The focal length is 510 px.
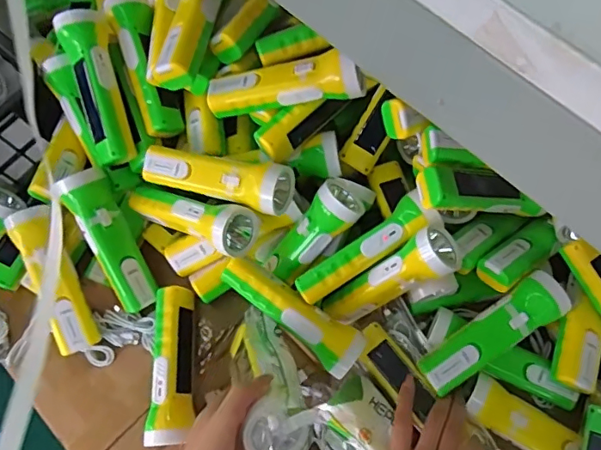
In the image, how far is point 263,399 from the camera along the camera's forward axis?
412 millimetres

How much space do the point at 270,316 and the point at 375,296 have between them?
113 millimetres

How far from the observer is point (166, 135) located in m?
0.598

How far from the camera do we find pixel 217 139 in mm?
592

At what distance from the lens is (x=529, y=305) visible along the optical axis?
0.511 metres

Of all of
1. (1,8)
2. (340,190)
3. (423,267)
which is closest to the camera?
(423,267)

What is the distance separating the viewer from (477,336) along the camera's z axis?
0.518 meters

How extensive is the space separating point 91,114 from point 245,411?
1.240ft

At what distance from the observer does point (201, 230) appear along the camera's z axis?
1.769 feet

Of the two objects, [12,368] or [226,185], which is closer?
[226,185]

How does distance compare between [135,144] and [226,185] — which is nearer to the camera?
[226,185]

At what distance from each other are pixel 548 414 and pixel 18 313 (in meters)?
0.614

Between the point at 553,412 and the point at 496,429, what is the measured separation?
7.3 centimetres

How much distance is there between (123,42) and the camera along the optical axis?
596 mm

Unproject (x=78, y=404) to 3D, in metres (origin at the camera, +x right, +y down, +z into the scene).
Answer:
(-0.250, 0.204, 0.596)

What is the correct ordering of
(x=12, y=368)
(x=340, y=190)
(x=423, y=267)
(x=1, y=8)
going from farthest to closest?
(x=1, y=8)
(x=12, y=368)
(x=340, y=190)
(x=423, y=267)

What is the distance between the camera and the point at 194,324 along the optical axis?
60.8 cm

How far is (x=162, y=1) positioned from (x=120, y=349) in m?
0.406

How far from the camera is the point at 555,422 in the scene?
1.700 feet

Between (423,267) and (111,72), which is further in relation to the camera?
(111,72)

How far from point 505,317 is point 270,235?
10.74 inches

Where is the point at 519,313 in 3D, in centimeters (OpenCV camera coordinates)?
(22.7, 9.1, 51.3)

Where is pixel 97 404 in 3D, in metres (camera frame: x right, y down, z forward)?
(-0.230, 0.205, 0.597)
